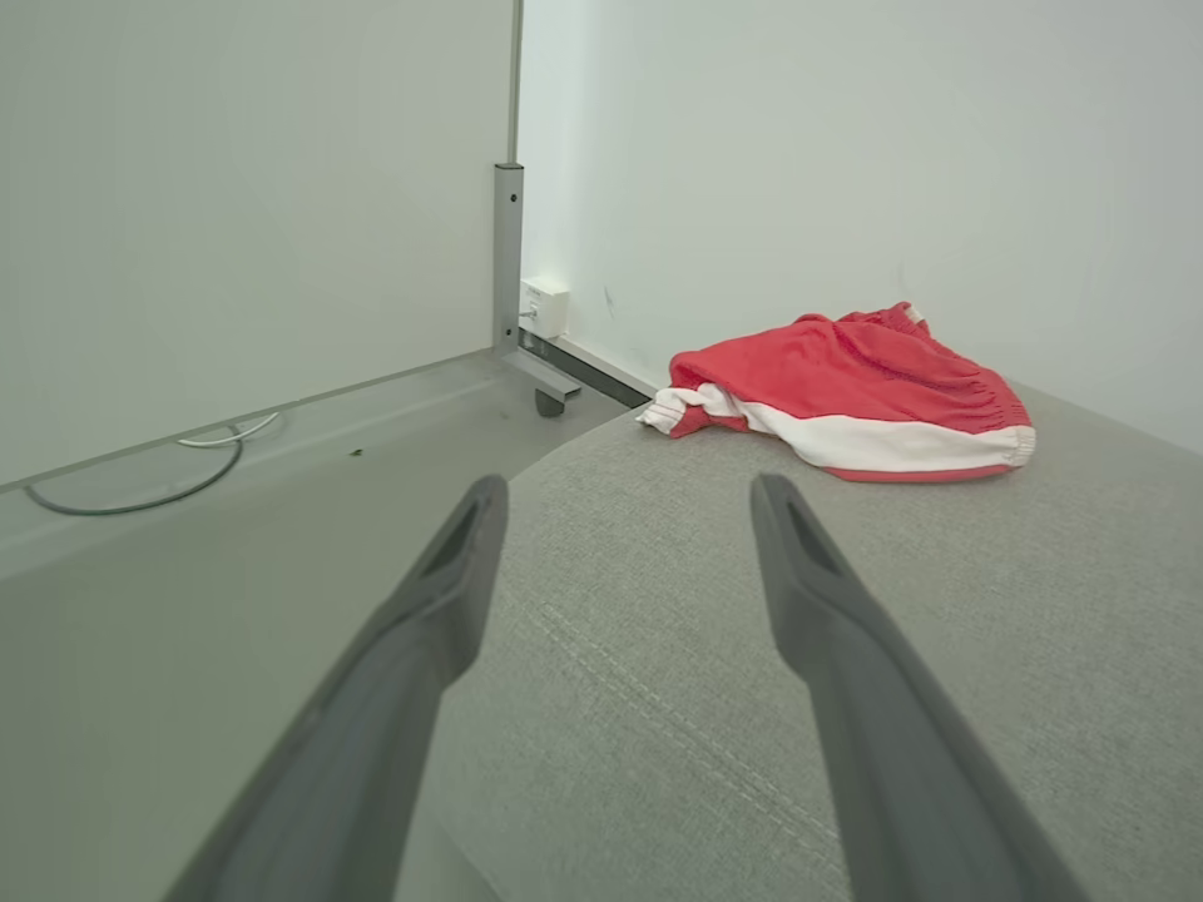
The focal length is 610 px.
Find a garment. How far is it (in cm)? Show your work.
Position in the image: (854, 396)
Endpoints: (666, 387), (1017, 394)
Size in the image = sqrt((1017 - 666)^2 + (394 - 387)^2) = 351 px
Real size ≈ 21.5 cm
Depth = focal length * real size / size in the image = 610 * 21.5 / 351 = 37.4 cm
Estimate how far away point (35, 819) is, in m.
0.450
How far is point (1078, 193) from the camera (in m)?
0.586
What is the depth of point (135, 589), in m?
0.640
